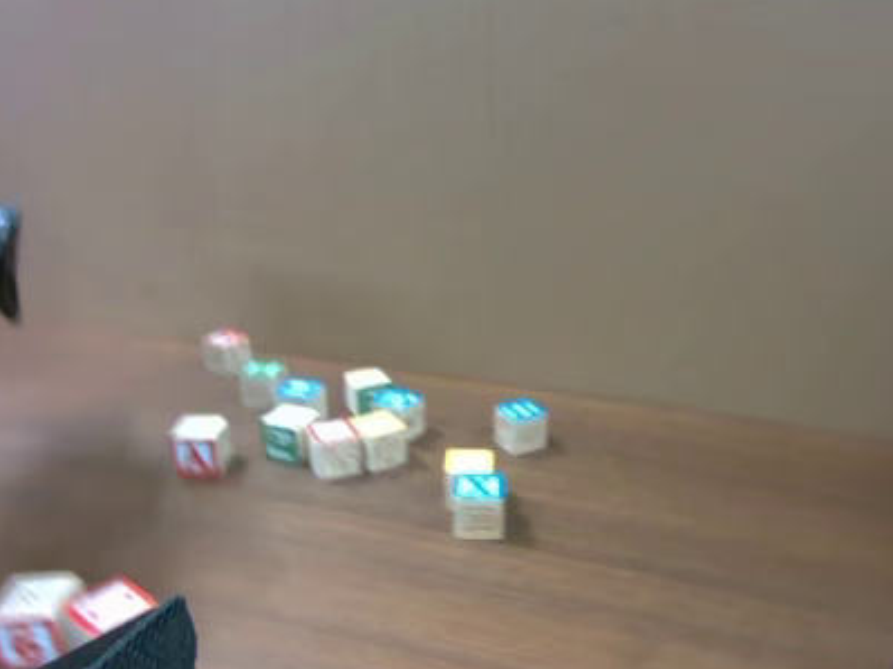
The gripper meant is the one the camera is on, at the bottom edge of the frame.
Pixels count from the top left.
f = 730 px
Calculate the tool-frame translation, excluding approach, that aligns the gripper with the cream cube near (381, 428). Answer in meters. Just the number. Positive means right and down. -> -0.119, 0.175
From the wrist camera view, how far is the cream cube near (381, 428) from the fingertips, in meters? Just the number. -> 0.435
